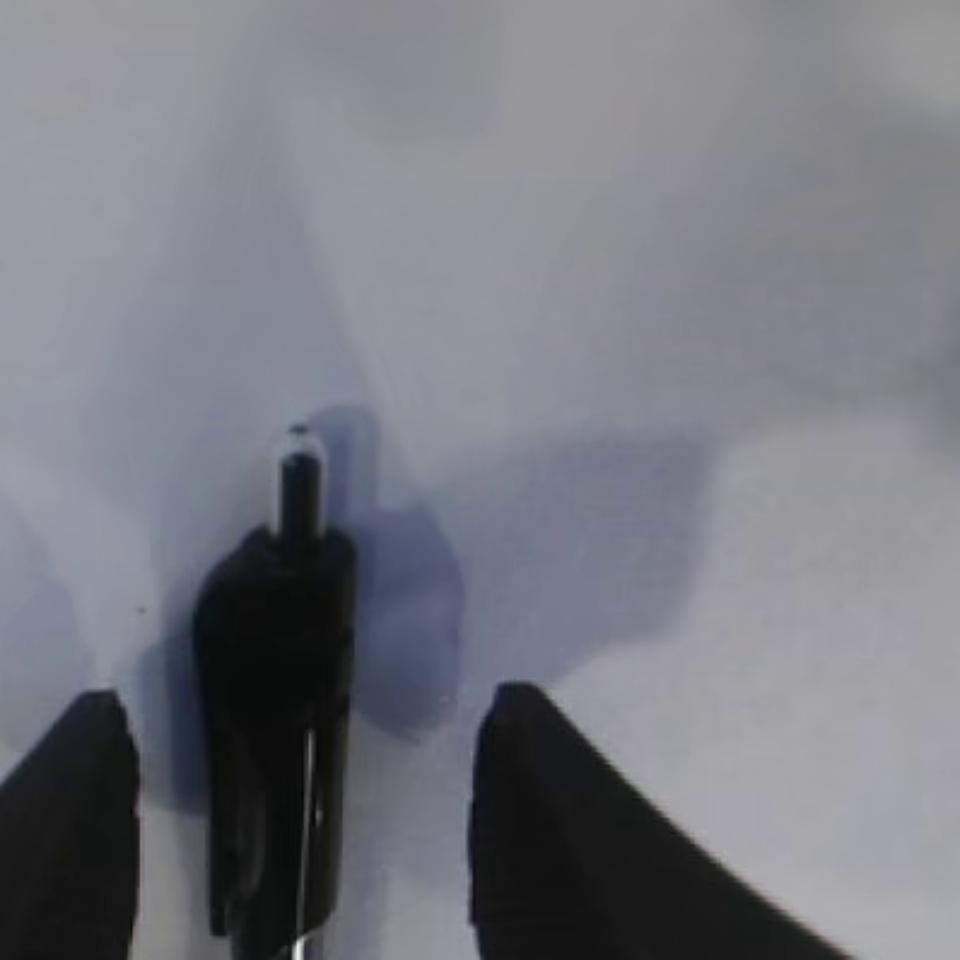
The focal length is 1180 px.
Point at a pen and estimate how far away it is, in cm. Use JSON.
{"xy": [281, 599], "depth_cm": 11.2}
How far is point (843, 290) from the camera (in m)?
0.112
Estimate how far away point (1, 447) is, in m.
0.114
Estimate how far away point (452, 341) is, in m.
0.112
